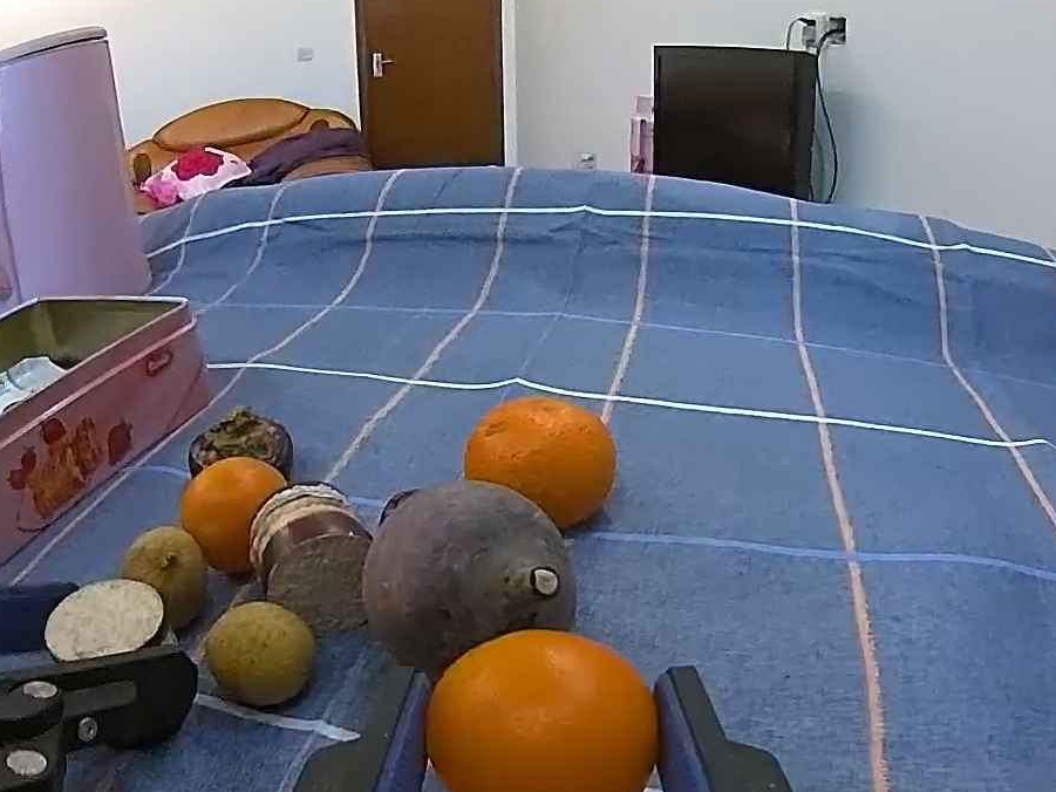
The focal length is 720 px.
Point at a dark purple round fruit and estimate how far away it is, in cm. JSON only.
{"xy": [465, 562], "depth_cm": 14.6}
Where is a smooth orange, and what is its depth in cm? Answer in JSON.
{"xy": [224, 499], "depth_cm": 19.4}
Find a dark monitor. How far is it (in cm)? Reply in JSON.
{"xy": [733, 108], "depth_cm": 157.5}
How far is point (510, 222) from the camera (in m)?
0.417
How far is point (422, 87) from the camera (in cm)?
374.3
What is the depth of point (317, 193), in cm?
45.9
